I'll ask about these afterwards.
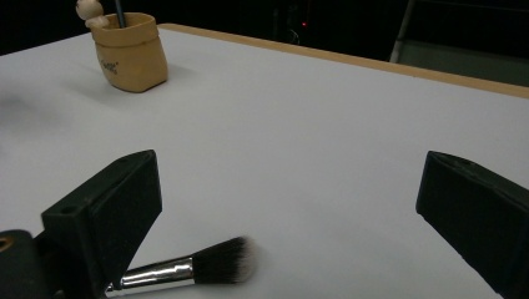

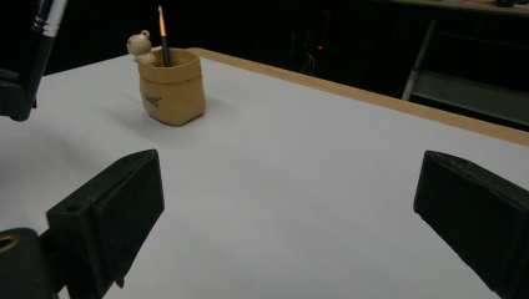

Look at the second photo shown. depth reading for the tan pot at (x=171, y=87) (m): 0.31
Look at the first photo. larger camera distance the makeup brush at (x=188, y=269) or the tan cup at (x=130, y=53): tan cup
